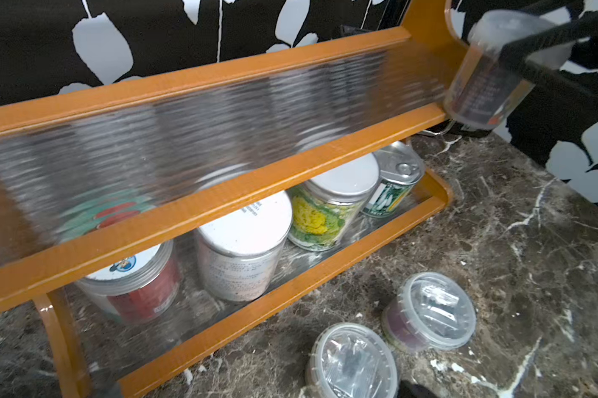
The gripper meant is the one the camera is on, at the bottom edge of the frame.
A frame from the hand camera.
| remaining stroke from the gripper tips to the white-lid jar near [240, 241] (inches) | 5 |
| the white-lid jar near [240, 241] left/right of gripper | left |
